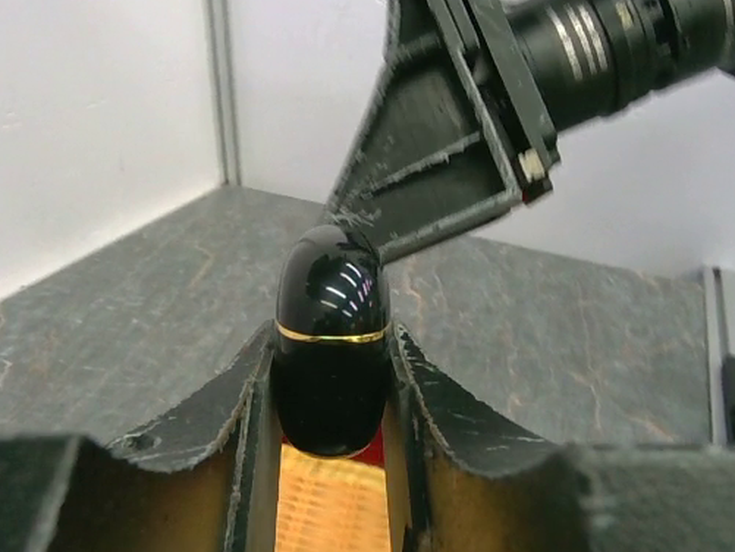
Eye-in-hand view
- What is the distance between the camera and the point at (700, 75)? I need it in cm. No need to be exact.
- 23 cm
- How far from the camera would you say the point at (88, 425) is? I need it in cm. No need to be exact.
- 47 cm
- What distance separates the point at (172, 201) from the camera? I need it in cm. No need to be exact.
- 88 cm
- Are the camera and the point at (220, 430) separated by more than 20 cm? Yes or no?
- no
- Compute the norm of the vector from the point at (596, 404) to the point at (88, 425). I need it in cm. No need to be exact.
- 44 cm
